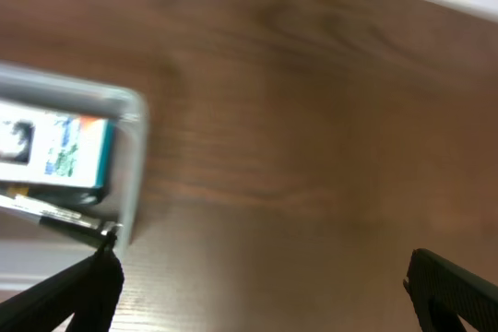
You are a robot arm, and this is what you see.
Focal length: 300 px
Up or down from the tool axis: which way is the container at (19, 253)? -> Down
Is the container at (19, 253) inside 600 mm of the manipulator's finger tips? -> Yes
